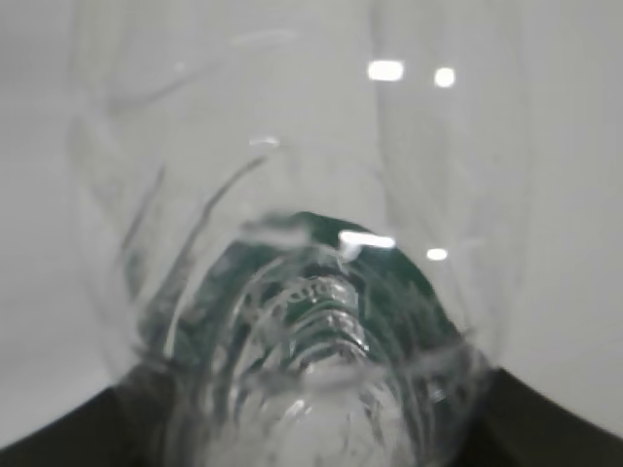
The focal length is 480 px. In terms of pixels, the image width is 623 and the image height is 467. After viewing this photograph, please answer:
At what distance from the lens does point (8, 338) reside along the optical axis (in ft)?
0.799

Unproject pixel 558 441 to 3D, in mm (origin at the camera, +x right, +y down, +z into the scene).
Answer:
(32, 30, 63)

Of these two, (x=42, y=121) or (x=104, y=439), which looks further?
(x=42, y=121)

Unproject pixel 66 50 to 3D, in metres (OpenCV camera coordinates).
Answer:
(-0.138, -0.093, 0.269)

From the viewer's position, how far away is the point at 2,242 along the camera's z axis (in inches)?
9.53

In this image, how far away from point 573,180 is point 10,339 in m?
0.367

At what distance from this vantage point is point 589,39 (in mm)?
342

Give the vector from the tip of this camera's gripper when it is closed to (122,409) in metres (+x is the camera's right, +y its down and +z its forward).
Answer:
(-0.028, 0.004, -0.049)

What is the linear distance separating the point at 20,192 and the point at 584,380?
0.389 metres

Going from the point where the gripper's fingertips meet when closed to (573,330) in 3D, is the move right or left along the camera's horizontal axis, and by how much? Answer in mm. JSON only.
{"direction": "right", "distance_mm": 191}

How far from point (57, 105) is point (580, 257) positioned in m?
0.356

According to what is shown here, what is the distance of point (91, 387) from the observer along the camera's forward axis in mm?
280

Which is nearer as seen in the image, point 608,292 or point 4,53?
point 4,53

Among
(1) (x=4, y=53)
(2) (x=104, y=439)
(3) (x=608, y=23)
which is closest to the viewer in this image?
(2) (x=104, y=439)

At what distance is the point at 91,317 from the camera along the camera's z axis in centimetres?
28.0

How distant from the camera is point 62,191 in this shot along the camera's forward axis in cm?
26.8

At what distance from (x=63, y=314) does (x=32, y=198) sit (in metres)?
0.066

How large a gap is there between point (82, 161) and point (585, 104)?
0.337 m

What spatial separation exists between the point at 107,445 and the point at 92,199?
0.237 meters

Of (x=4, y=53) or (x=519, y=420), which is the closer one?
(x=519, y=420)

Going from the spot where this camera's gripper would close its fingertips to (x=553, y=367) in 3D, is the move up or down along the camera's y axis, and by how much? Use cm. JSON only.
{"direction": "down", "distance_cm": 8.5}

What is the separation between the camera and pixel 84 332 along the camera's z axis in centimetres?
27.7

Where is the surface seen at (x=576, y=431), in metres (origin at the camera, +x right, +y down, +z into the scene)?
(0.036, 0.030, 0.066)

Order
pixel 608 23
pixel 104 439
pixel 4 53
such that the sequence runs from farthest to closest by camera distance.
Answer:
pixel 608 23, pixel 4 53, pixel 104 439

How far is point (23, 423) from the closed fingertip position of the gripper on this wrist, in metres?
0.213

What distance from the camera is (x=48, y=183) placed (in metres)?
0.261

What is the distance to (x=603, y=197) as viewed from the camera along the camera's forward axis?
1.136ft
